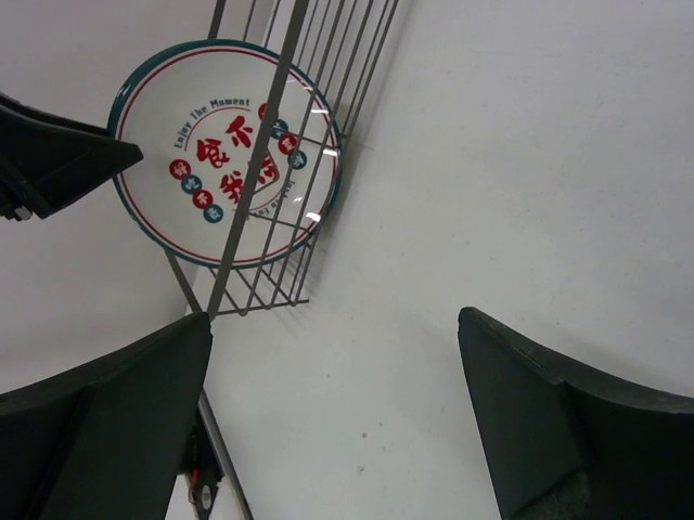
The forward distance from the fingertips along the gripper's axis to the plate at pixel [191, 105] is 25.8 cm.
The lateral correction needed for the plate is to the left.
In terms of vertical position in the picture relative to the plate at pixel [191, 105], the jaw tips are further down.
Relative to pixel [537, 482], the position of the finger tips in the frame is higher.
